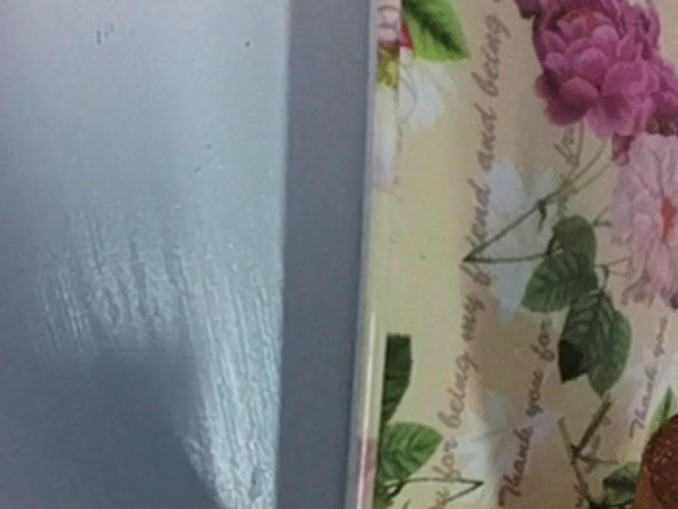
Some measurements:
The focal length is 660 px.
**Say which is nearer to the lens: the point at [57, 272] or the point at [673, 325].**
The point at [57, 272]

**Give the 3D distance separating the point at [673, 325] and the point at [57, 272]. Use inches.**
4.7 in

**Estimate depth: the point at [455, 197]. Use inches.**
3.8 in

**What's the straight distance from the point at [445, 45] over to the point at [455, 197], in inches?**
0.9 in

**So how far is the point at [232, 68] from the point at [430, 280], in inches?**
1.6 in

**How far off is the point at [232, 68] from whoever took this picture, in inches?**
3.2 in

